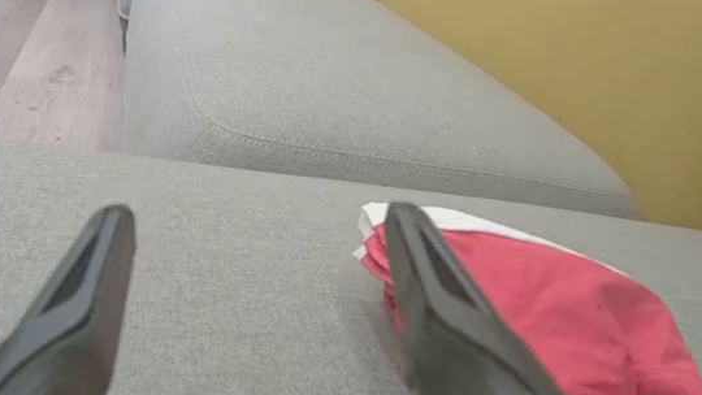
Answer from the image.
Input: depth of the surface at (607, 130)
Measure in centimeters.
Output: 90.8 centimeters
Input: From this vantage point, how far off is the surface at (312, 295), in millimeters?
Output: 297 millimeters
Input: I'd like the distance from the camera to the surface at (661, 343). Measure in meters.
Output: 0.300 meters
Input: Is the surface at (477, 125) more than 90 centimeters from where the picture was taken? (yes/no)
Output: no
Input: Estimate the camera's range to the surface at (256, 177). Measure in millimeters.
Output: 424 millimeters
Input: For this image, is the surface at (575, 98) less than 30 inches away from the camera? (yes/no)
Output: no
